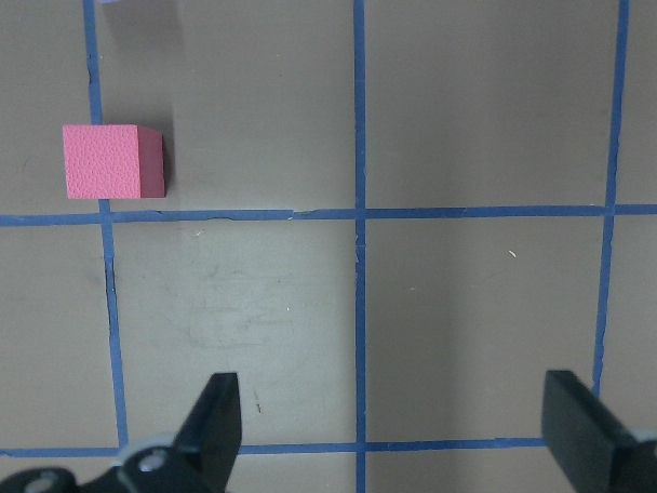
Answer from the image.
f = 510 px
What is the current distance between the fingertips and the pinkish-red block near (x=114, y=161)? Round it.
Approx. 14 inches.
